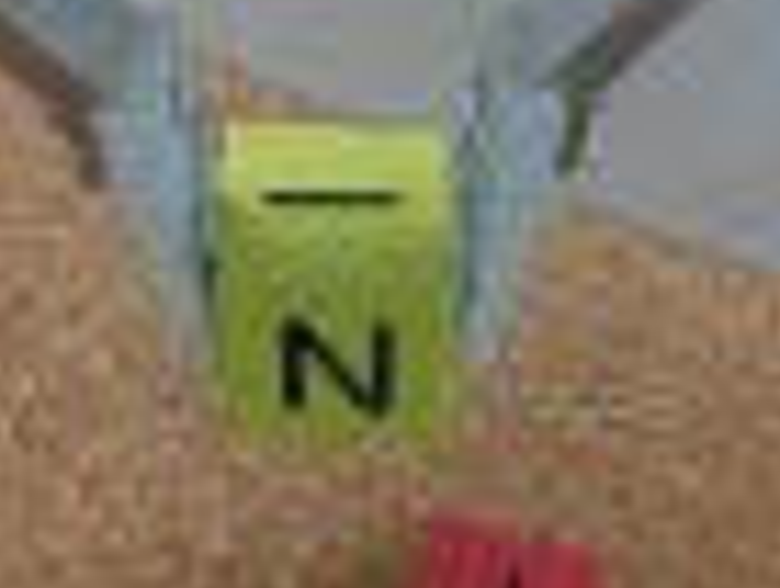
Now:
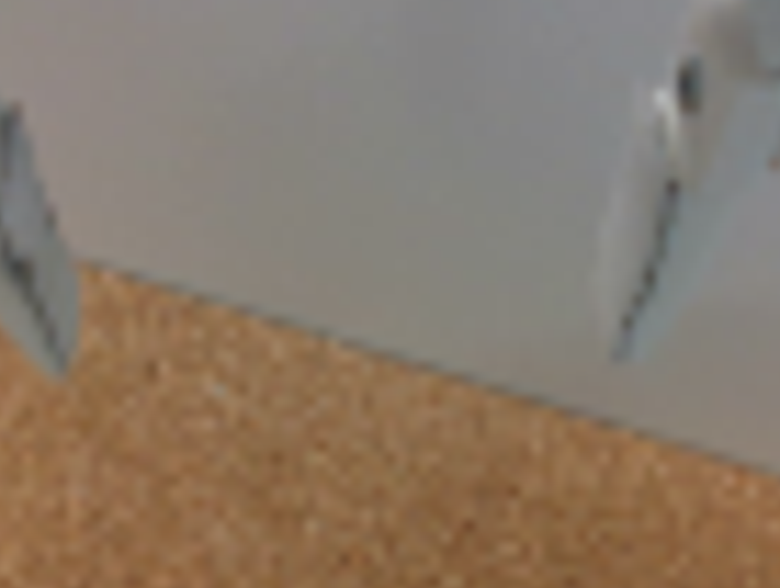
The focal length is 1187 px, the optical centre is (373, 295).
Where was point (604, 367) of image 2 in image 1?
[760, 213]
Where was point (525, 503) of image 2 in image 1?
[668, 352]
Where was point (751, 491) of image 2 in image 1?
out of view
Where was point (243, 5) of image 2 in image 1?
out of view
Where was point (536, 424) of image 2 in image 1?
[683, 268]
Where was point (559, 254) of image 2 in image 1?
[713, 86]
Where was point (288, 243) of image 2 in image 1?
[412, 51]
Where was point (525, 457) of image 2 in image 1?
[669, 304]
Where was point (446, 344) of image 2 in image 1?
[584, 175]
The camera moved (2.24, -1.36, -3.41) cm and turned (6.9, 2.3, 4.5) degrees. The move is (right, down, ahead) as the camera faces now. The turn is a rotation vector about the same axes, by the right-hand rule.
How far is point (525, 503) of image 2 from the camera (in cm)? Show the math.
Same point in image 1: (668, 352)
Lens distortion: small
Without the rotation = (668, 352) rotated by (-6.9, -2.3, -4.5) degrees = (630, 474)
Shift in x = 630 − 525 = 105 px
Pixels from centre = 630 − 373 = 257 px
Depth = (focal length × move right − pixels from centre × move ahead) ÷ shift = (1187 × 2.24 − 257 × (-3.41)) ÷ 105 = (2658.88 − (-876.37)) ÷ 105 = 3535.25 ÷ 105 = 33.7 cm
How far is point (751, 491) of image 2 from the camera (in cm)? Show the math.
Same point in image 1: out of view, so can't triangulate
Depth ≈ 35.2 cm
